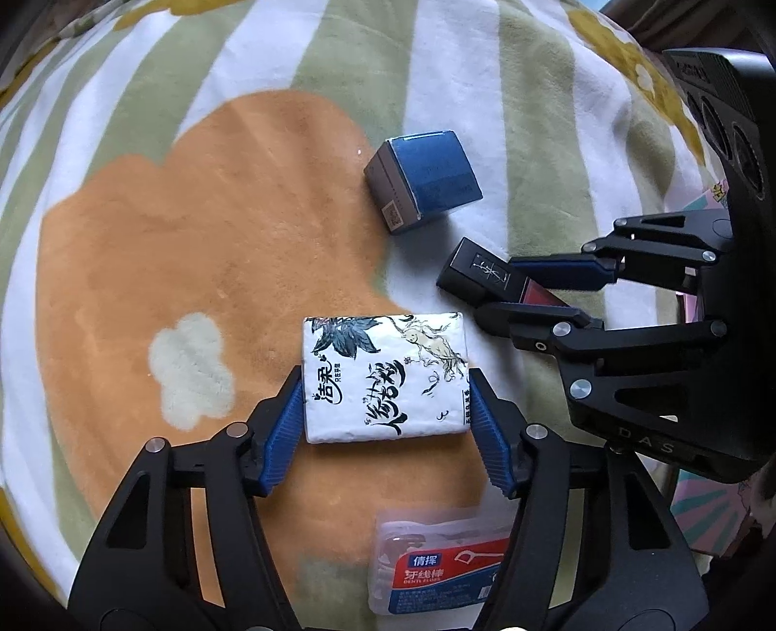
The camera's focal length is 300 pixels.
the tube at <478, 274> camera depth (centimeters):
12
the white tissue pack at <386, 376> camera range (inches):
4
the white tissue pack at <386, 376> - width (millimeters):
60
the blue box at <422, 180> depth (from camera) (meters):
0.11
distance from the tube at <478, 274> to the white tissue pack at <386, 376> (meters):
0.06
